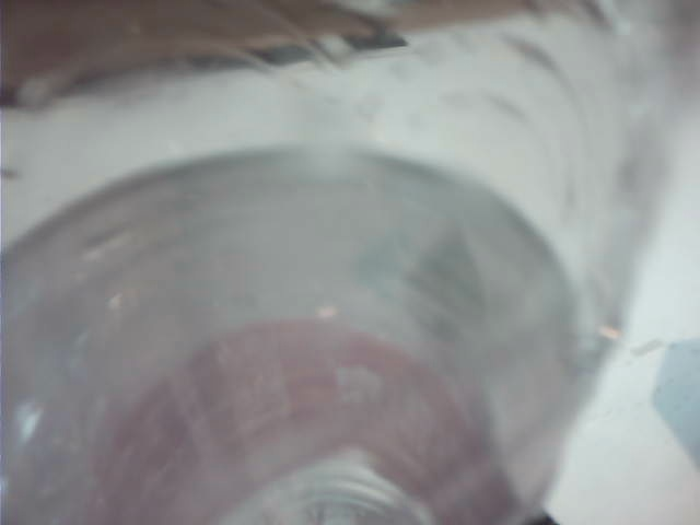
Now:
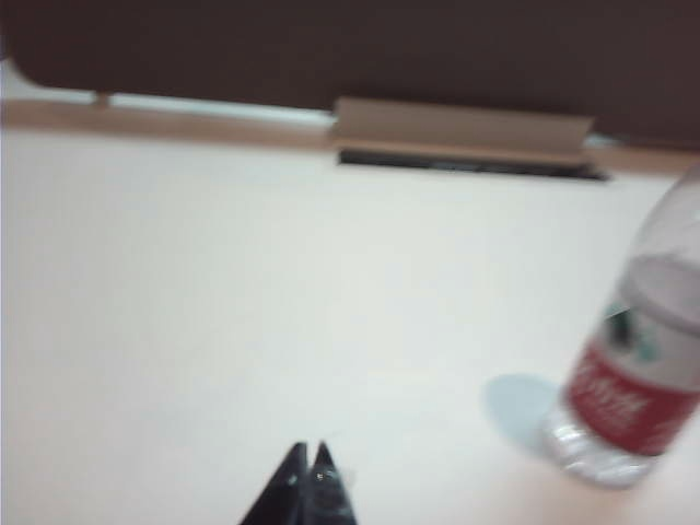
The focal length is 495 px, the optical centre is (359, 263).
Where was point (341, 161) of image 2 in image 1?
out of view
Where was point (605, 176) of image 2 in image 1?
[401, 38]
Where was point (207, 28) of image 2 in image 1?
out of view
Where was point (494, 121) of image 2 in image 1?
out of view
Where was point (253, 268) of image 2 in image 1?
out of view
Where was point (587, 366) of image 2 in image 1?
out of view
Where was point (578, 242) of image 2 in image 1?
[352, 140]
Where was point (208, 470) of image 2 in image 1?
out of view
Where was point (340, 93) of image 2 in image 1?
out of view
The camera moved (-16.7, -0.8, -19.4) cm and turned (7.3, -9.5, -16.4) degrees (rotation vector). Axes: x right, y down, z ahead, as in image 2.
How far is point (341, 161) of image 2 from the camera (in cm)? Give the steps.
Match in image 1: out of view, so can't triangulate
Estimated depth ≈ 65.4 cm
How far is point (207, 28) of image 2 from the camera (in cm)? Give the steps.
Match in image 1: out of view, so can't triangulate
Estimated depth ≈ 65.8 cm
